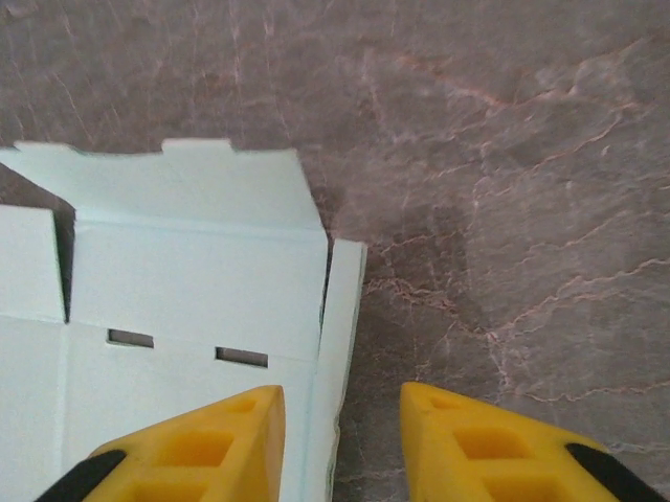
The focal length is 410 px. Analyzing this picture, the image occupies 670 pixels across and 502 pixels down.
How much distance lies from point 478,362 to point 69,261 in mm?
154

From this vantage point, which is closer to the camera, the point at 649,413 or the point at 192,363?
the point at 649,413

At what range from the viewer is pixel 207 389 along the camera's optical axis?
5.76 inches

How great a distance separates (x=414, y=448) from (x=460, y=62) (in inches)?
4.42

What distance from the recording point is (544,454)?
0.061 meters

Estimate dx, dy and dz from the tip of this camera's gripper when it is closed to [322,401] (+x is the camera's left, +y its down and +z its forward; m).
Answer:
(0.006, 0.017, 0.045)

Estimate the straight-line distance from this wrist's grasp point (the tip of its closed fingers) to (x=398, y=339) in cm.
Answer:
4.5

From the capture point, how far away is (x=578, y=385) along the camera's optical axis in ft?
0.407

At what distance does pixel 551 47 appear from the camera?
0.406 ft

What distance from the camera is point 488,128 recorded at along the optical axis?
128 millimetres

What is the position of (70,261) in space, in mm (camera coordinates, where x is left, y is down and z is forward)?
(104, 6, 157)

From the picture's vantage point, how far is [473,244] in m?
0.129

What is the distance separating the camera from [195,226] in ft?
0.478

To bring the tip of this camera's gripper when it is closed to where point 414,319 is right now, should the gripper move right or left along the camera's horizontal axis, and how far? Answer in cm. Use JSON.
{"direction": "right", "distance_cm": 2.4}

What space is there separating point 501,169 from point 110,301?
0.147 metres

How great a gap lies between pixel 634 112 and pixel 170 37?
15.6 cm

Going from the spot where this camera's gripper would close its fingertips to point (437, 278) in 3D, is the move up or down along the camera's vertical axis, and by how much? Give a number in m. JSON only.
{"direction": "up", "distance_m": 0.025}

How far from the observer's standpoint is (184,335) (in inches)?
5.81

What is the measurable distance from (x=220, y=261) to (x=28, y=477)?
120 mm

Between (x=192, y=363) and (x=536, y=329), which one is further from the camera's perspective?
(x=192, y=363)

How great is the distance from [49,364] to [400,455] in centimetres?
13.8

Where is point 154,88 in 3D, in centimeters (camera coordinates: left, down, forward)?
(6.8, -5.9, 14.9)

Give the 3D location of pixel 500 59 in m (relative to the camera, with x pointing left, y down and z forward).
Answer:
(-0.050, -0.059, 0.127)

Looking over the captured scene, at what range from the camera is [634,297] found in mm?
121
